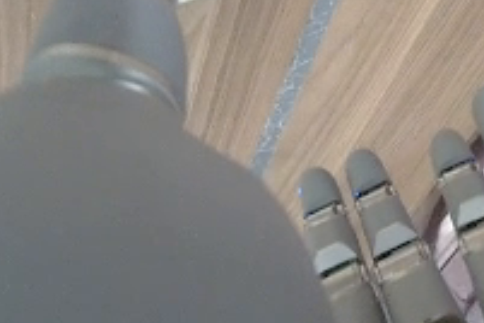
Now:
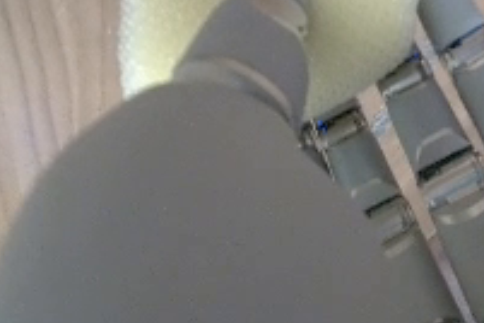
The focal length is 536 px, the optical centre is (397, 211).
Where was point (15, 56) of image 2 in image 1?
out of view
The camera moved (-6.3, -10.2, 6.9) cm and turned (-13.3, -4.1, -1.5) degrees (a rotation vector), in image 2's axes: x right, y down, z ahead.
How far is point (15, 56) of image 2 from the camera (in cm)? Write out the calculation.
Same point in image 1: out of view, so can't triangulate
Depth by eye ≈ 18.6 cm
